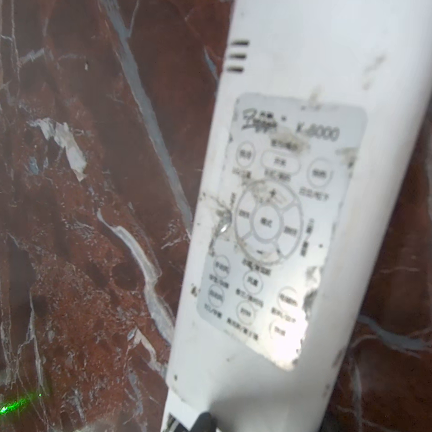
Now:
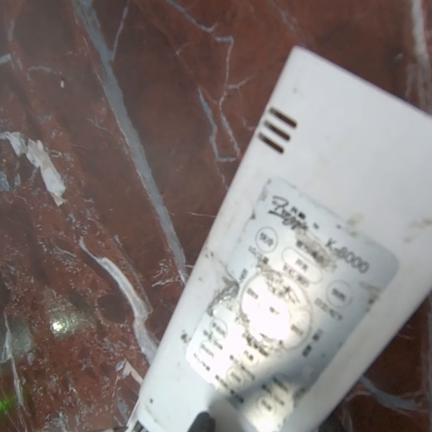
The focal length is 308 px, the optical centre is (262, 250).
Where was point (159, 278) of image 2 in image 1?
[168, 239]
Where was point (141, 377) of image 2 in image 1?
[155, 347]
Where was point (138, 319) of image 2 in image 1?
[149, 284]
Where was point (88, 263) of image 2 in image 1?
[104, 233]
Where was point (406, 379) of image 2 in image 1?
[413, 316]
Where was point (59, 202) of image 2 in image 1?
[81, 178]
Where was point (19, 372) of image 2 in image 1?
[41, 352]
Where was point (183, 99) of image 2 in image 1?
[191, 61]
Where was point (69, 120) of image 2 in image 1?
[91, 99]
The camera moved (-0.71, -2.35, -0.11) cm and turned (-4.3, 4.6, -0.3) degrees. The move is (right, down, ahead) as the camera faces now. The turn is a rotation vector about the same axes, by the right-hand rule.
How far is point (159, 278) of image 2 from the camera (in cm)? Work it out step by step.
Match in image 1: (168, 239)
Lens distortion: small
Corrected for the turn = (168, 239) rotated by (4.3, -4.6, 0.3) degrees = (140, 215)
Shift in y = 215 - 278 = -63 px
Pixels from centre = 215 - 250 = -35 px
Depth = (focal length * move down - pixels from centre * move ahead) / shift = (308 * (-2.35) - (-35) * (-0.11)) / (-63) = (-723.8 - 3.85) / (-63) = -727.65 / (-63) = 11.5 cm
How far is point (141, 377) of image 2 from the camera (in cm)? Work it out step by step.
Match in image 1: (155, 347)
Lens distortion: small, but non-square pixels can throw off triangulation
Depth by eye ≈ 13.4 cm
